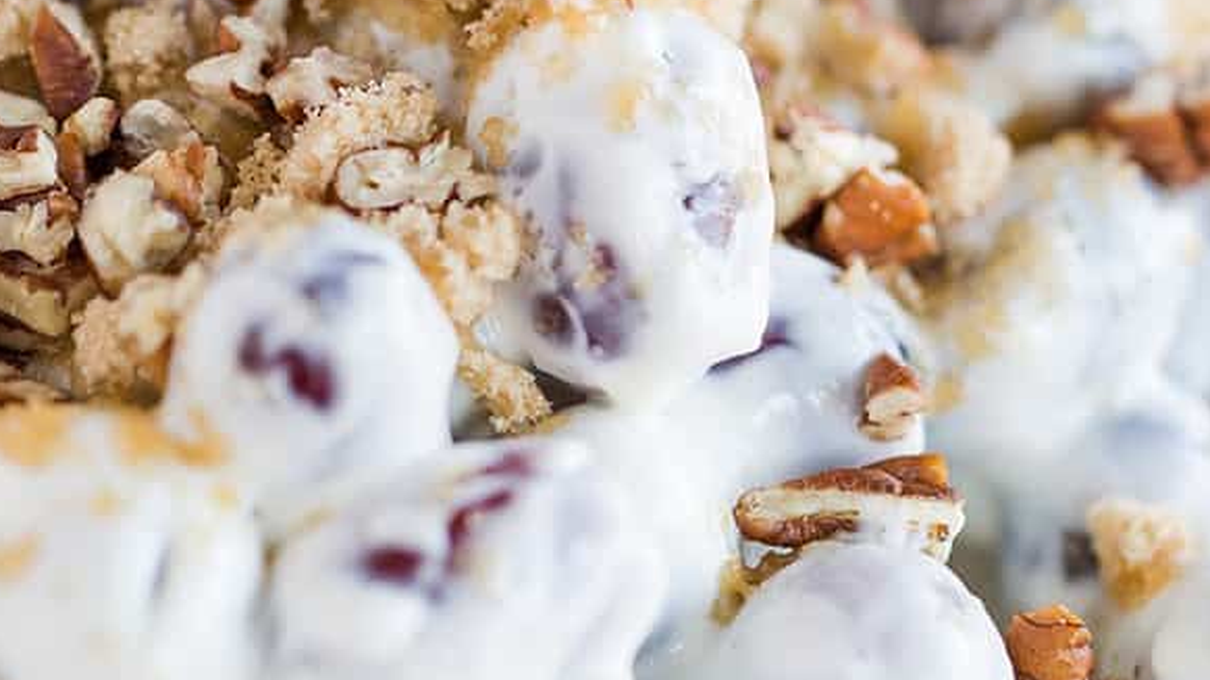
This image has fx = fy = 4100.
the chopped pecan located at (857, 506) estimated length	0.6 inches.
distance from camera to the chopped pecan located at (857, 506)	10.7 inches.
